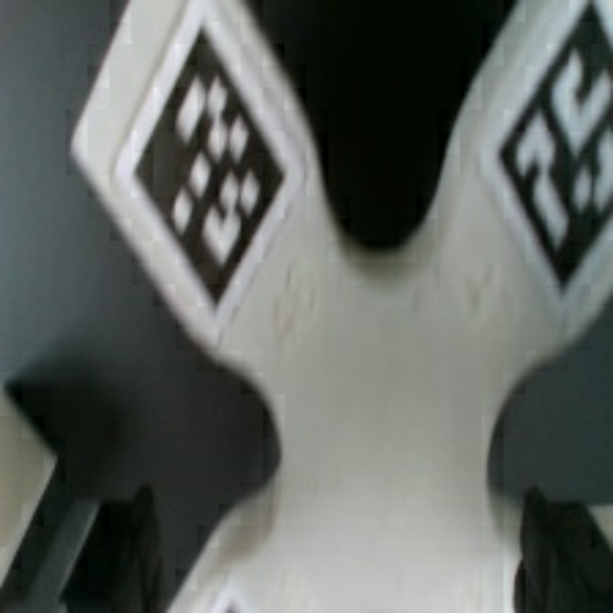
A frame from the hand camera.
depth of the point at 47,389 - 13.0 cm.
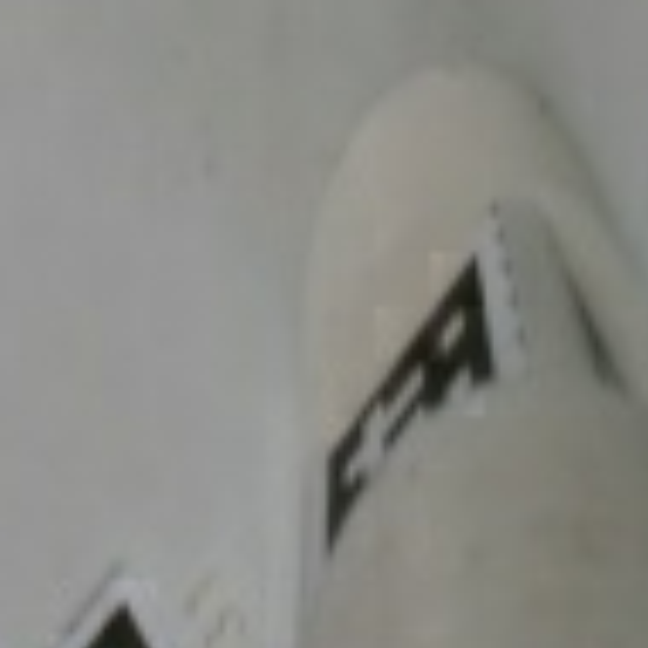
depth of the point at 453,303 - 9.7 cm.
